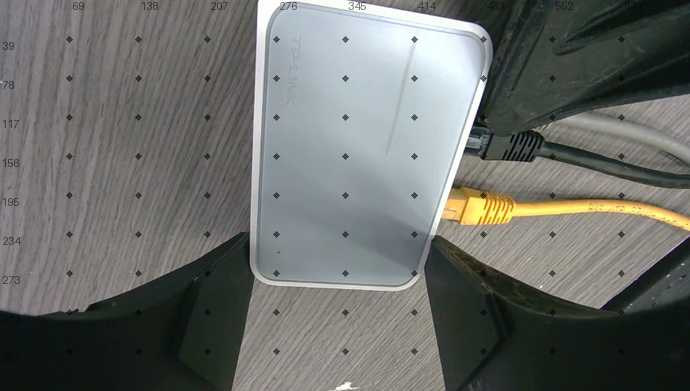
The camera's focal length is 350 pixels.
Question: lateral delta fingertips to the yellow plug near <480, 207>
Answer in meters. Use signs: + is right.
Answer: 0.057

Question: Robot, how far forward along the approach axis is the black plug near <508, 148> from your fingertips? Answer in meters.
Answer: 0.014

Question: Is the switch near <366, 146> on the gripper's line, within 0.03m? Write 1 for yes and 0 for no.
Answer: 0

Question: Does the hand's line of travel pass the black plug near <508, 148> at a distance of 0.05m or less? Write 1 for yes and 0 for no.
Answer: 0

